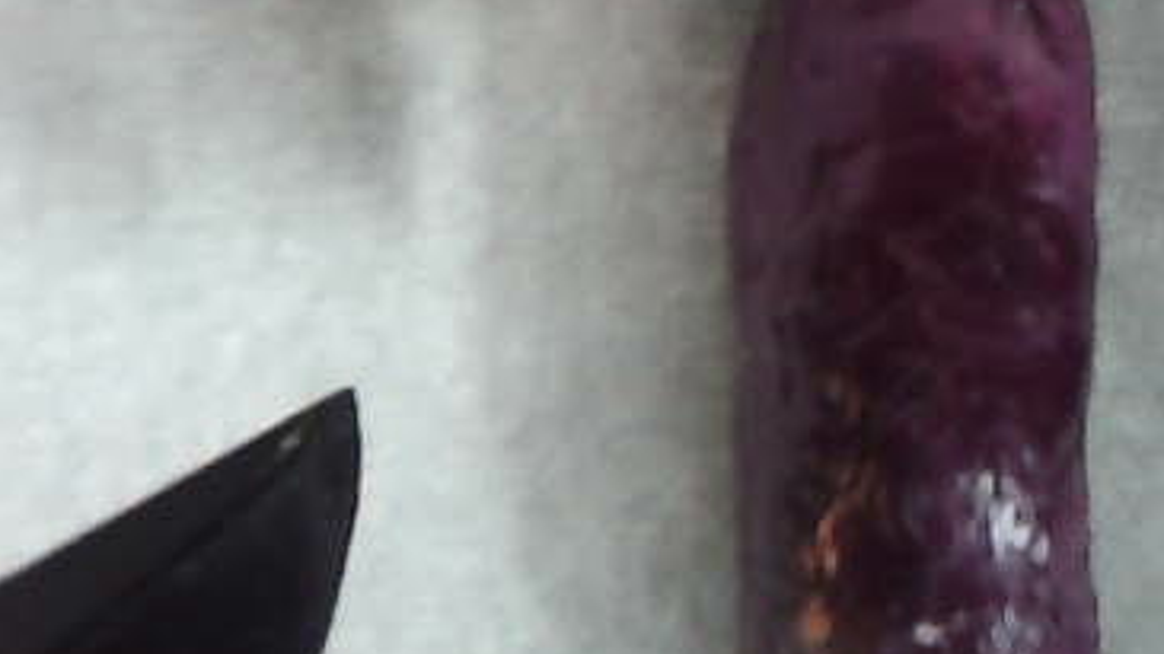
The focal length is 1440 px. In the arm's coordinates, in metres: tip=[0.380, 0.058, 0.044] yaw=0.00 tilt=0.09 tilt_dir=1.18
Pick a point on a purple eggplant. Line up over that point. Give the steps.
Purple eggplant: at (926, 330)
Where the gripper would land: (782, 432)
Gap right in the picture: about 0.012 m
Gap up in the picture: about 0.014 m
Picture right, in the arm's axes = (cos(yaw), sin(yaw)) = (cos(0.00), sin(0.00)) = (1.000, 0.000)
Picture up, in the arm's axes = (-sin(yaw), cos(yaw)) = (0.000, 1.000)
Move = gap right * picture right + gap up * picture up = 0.012 * (1.000, 0.000) + 0.014 * (0.000, 1.000) = (0.012, 0.014) m
Goal = tip + move = (0.380, 0.058) + (0.012, 0.014) = (0.392, 0.072) m
Length of the move = sqrt(0.012^2 + 0.014^2) = 0.018 m
Lined up before moving (within 0.02 m)? 0.018 < 0.02, so yes
